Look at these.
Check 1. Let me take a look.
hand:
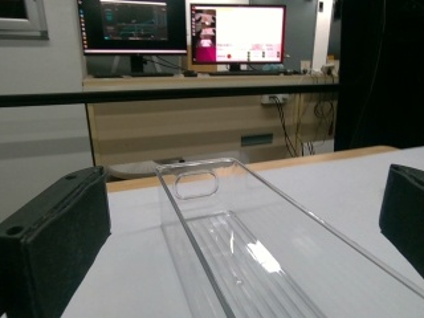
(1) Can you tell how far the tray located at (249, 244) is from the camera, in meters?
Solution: About 0.30 m
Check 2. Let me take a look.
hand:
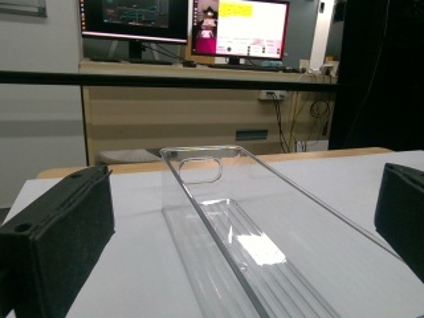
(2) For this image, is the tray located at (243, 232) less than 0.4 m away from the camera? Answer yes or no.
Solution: Yes
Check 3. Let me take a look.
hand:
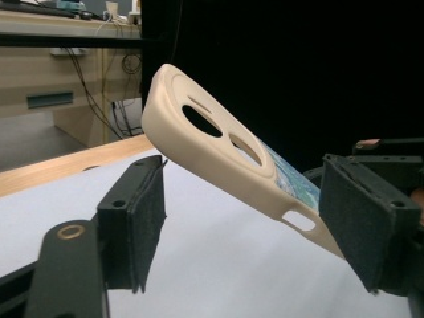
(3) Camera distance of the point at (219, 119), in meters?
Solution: About 0.13 m
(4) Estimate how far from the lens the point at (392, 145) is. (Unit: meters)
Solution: About 0.21 m
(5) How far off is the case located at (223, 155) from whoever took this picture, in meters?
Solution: About 0.09 m
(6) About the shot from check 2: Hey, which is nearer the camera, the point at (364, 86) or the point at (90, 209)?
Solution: The point at (90, 209)
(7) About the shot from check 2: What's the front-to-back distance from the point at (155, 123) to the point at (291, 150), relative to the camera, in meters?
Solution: About 0.35 m
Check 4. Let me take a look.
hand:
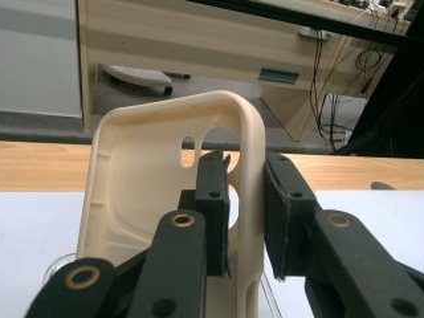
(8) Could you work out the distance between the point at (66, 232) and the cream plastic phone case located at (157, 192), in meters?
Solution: About 0.12 m
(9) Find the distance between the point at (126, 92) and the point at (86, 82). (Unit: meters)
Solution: About 0.52 m
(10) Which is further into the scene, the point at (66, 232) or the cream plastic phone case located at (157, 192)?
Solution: The point at (66, 232)
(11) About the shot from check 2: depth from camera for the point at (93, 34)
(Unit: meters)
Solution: About 1.60 m
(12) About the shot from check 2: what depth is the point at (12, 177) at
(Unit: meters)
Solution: About 1.31 m
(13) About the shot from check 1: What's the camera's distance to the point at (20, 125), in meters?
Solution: About 1.25 m
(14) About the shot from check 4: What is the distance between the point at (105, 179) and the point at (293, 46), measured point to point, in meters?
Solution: About 1.37 m
